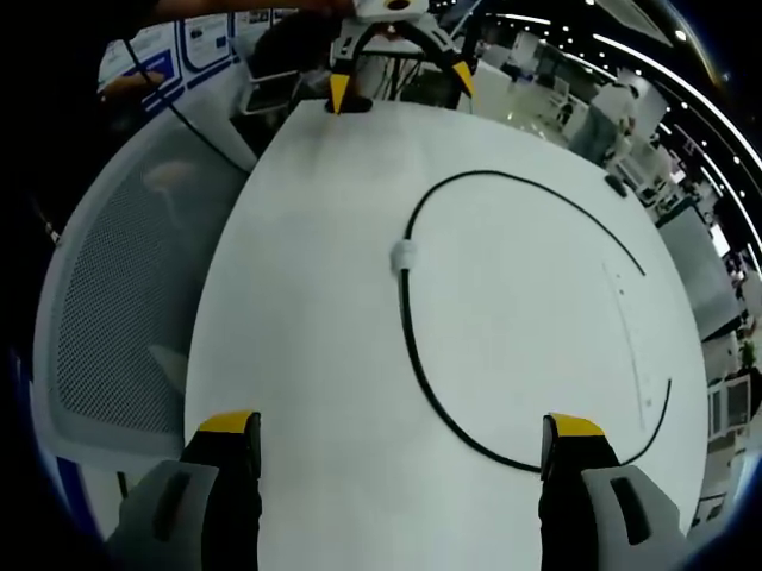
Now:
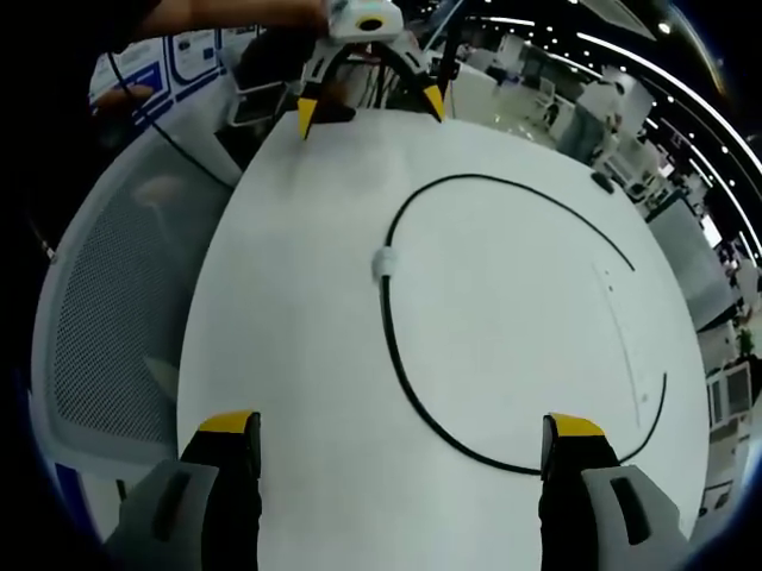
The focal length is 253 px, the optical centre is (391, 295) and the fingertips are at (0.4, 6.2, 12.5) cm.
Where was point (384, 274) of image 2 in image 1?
[403, 267]
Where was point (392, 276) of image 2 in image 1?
[411, 270]
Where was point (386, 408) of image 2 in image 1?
[396, 405]
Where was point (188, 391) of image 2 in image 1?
[197, 384]
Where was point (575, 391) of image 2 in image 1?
[584, 393]
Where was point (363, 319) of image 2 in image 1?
[379, 313]
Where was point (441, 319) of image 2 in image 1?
[458, 315]
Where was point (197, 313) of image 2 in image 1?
[208, 303]
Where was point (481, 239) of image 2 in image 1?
[499, 237]
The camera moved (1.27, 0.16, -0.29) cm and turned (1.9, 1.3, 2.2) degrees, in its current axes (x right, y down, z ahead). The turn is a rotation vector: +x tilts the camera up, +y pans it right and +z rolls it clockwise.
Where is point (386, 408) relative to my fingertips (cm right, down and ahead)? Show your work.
In image 1: (396, 405)
Lens distortion: too large to triangulate
Estimated depth ~ 19.5 cm
Right of the camera ~ -0.4 cm
Down from the camera ~ 9.4 cm
Offset = (right, down, depth) - fingertips = (-0.4, 9.4, 19.5) - (0.4, 6.2, 12.5) = (-0.8, 3.2, 7.0) cm
Is that point where the fingertips would close? no
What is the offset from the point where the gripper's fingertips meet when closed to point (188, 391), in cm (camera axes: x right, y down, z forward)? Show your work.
In image 1: (197, 384)
Lens distortion: too large to triangulate
Estimated depth ~ 16.7 cm
Right of the camera ~ -19.1 cm
Down from the camera ~ 9.1 cm
Offset = (right, down, depth) - fingertips = (-19.1, 9.1, 16.7) - (0.4, 6.2, 12.5) = (-19.5, 2.9, 4.2) cm
Is that point where the fingertips would close? no
